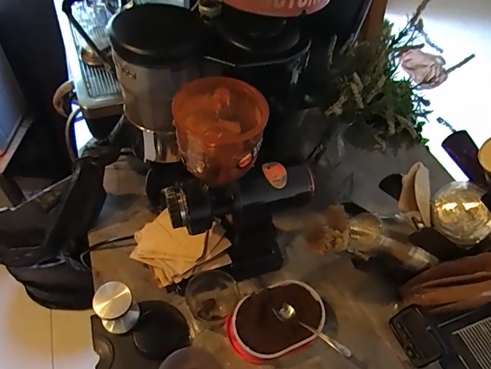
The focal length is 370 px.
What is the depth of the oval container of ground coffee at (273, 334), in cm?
59.1
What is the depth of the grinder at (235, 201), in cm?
59.6
